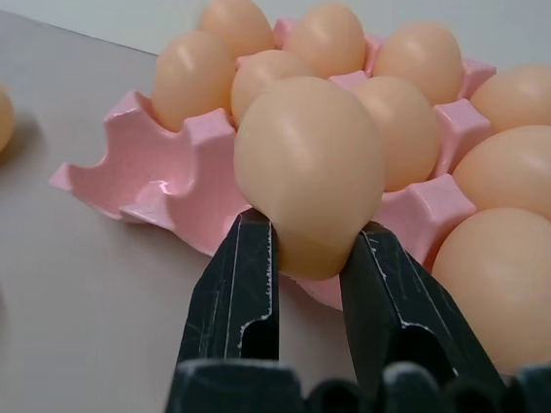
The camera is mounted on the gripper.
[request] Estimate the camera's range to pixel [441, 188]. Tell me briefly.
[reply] I'd say 5.4 inches.
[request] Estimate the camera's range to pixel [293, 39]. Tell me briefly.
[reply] I'd say 7.5 inches.
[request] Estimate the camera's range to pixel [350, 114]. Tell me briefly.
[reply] I'd say 3.5 inches.
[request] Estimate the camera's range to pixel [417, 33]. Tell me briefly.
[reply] I'd say 7.0 inches.
